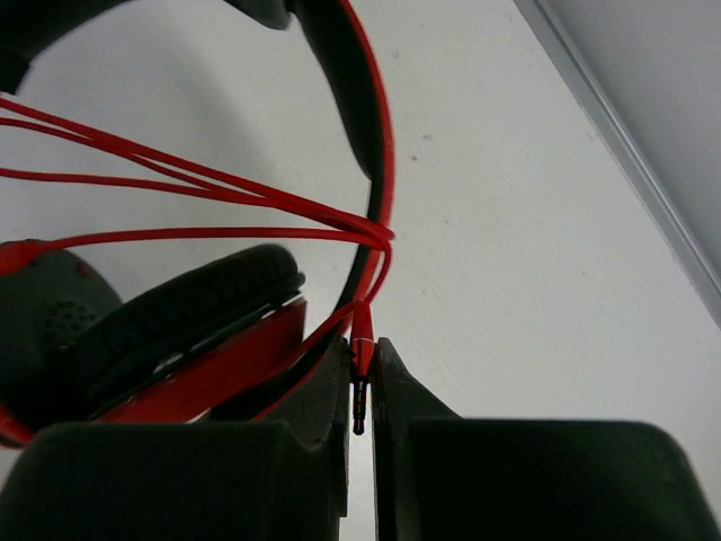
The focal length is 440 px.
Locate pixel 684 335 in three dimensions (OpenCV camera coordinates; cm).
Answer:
(36.3, 7.0, 49.9)

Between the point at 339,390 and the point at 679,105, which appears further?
the point at 679,105

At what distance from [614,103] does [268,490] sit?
24.52 inches

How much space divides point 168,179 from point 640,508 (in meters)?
0.412

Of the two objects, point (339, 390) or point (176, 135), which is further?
point (176, 135)

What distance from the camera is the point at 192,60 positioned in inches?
15.51

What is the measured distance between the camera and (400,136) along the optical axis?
43.6 centimetres

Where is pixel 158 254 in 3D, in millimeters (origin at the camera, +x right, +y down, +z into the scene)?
(-176, -16, 374)

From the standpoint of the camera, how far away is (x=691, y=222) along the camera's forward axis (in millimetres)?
536

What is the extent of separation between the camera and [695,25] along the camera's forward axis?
42.8cm

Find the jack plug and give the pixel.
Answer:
(358, 407)

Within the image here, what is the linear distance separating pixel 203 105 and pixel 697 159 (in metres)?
0.528

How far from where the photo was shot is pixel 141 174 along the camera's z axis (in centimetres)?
37.6

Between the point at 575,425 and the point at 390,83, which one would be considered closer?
the point at 575,425

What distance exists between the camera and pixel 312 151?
41.4cm

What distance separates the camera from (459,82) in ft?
1.498

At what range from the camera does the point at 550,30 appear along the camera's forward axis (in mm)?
507

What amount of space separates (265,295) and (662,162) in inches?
22.02
